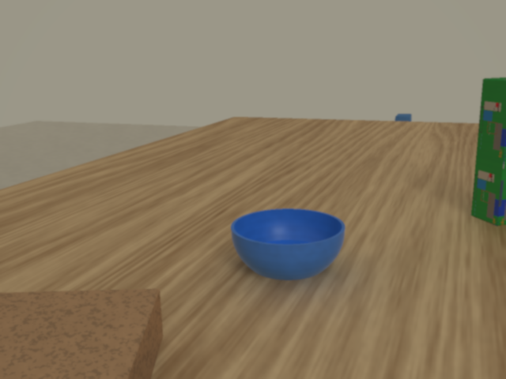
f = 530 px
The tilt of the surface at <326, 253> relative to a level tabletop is 79 degrees.
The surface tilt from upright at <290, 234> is 30 degrees.
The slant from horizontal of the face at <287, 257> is 80 degrees.
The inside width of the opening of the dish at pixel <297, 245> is 6.5 centimeters.
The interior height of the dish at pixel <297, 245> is 1.9 centimeters.
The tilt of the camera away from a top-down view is 75 degrees.
